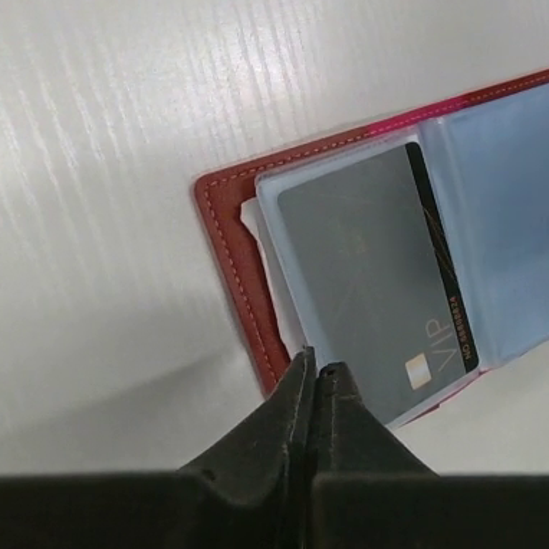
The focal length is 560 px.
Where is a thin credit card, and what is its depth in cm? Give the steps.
Pixel: (362, 224)
Edges: (345, 166), (423, 402)
Apparent size = √((423 - 345)² + (402 - 166)²) = 249 px
True size ≈ 8.8 cm
Depth = focal length × true size / apparent size = 560 × 8.8 / 249 = 19.8 cm
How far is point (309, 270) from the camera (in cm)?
17.5
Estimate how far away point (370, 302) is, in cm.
18.6
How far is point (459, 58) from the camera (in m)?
0.20
